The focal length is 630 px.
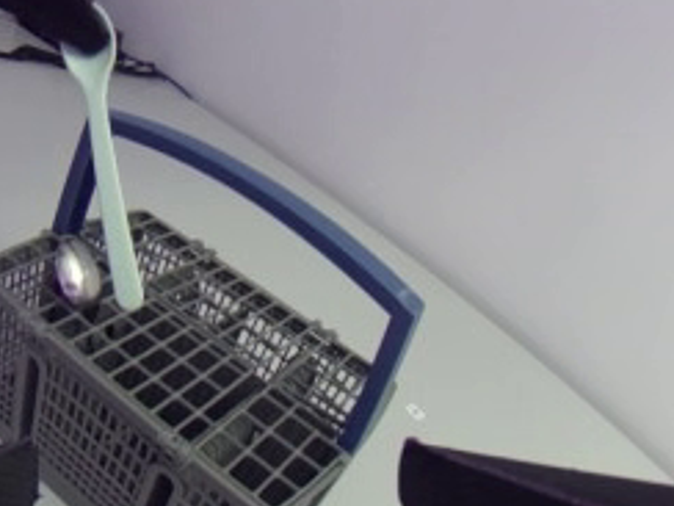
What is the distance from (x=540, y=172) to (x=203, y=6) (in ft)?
2.105

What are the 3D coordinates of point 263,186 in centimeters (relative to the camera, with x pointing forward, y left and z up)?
(29.4, 3.4, 3.1)

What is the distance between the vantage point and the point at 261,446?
288 mm

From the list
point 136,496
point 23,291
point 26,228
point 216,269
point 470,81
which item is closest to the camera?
point 136,496

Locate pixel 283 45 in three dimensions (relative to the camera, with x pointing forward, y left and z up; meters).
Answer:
(0.936, 0.075, 0.321)

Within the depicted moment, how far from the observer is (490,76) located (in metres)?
0.755

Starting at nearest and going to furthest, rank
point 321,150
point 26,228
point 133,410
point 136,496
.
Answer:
point 133,410, point 136,496, point 26,228, point 321,150

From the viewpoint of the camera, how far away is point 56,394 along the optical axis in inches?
11.88

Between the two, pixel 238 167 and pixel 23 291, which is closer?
pixel 238 167

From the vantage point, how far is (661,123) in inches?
25.17

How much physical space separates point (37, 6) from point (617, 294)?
68.2 cm

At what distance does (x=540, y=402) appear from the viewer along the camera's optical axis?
2.210 ft

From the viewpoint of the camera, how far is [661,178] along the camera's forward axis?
651 millimetres

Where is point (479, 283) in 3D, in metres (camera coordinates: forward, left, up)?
(0.812, -0.188, -0.038)

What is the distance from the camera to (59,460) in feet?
1.045

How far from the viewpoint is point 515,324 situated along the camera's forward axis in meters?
0.790

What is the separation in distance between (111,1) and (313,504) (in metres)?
1.170

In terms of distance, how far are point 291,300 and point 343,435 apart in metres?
0.340

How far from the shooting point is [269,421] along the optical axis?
0.312 metres

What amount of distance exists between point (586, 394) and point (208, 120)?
70.5cm

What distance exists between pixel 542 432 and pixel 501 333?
0.173 metres

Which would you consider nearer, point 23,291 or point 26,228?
point 23,291
